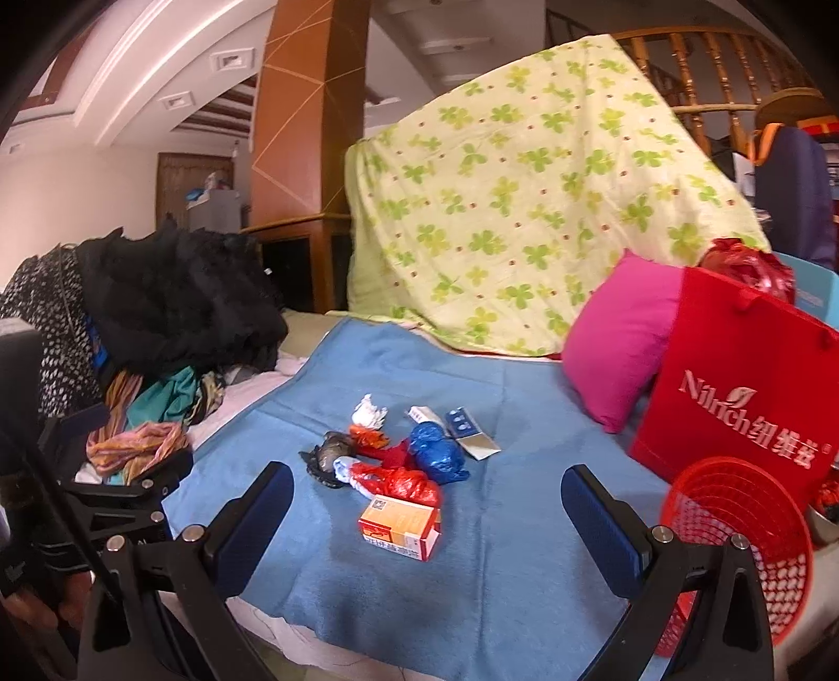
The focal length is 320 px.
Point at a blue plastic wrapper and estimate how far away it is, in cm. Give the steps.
Position in the image: (438, 454)
Opposite edges: (412, 429), (462, 480)
Size in the image = √((462 − 412)² + (480 − 429)²) = 71 px
True size ≈ 10.2 cm
Distance from the camera = focal length × true size / size in the image = 320 × 10.2 / 71 = 46.0 cm
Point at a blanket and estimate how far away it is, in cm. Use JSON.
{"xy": [511, 596], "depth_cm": 27.1}
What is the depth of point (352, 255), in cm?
126.8
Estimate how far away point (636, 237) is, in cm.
67.7
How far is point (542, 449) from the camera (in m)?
0.503
